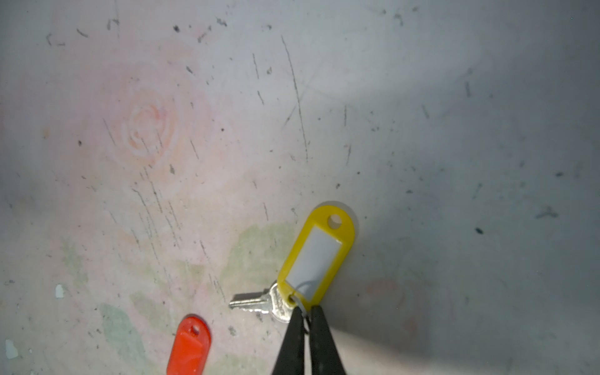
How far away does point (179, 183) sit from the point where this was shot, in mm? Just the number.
115
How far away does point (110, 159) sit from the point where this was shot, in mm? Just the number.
128
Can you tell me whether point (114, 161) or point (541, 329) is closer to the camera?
point (541, 329)
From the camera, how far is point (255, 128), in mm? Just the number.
100
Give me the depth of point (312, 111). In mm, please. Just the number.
92
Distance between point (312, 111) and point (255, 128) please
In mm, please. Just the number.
28
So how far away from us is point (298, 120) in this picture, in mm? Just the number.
94
